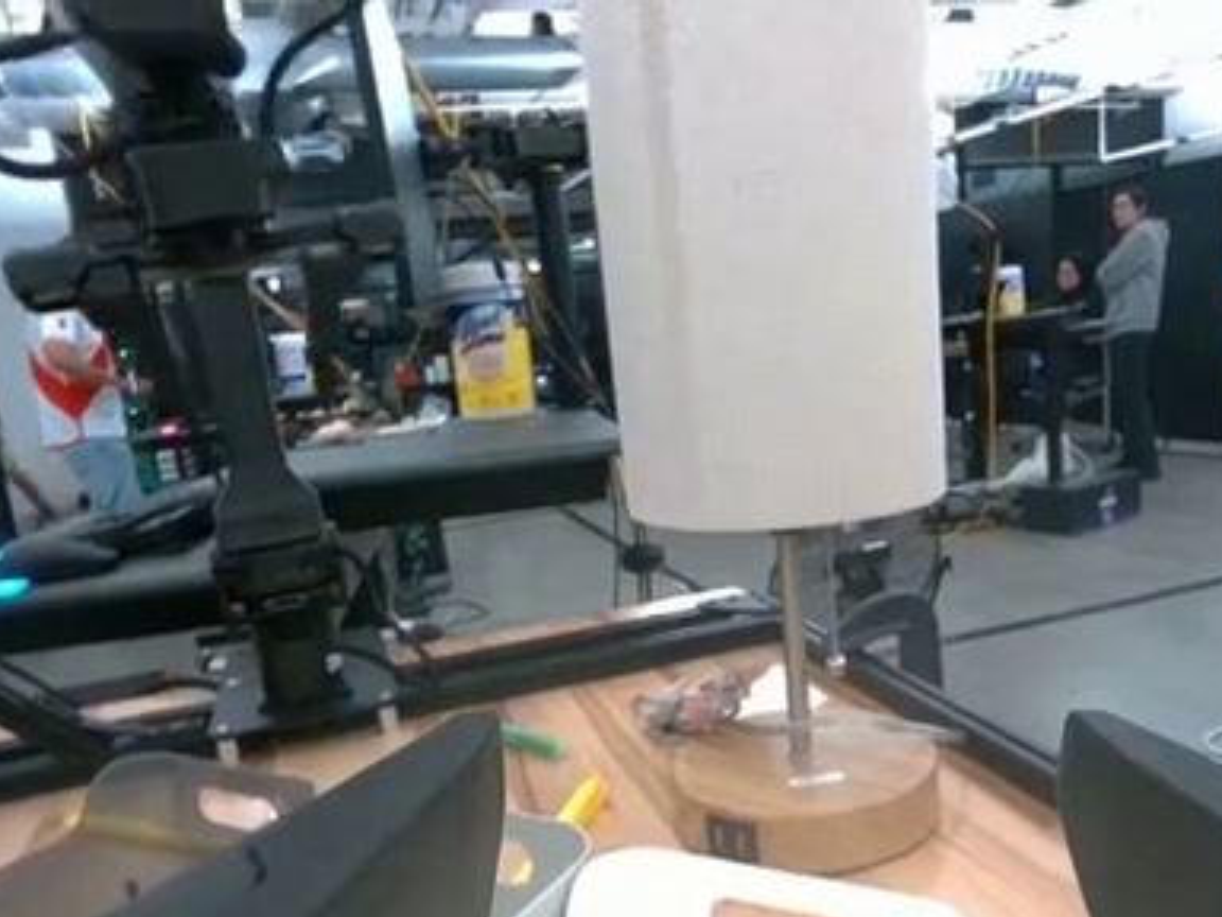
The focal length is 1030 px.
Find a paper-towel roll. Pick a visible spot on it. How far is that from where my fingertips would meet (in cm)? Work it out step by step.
Where the fingertips would meet: at (788, 757), depth ≈ 10.9 cm
Paper-towel roll: at (758, 122), depth ≈ 38.9 cm
Ahead = object depth - fingertip depth = 38.9 - 10.9 = 28.0 cm
Right of the fingertips ≈ 1.6 cm
Down from the fingertips ≈ -19.2 cm
Total distance = sqrt(ahead^2 + right^2 + down^2) = sqrt(28.0^2 + 1.6^2 + (-19.2)^2) = 34.0 cm
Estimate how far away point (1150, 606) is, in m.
3.669
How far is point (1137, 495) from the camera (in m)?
4.961
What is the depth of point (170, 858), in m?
0.571
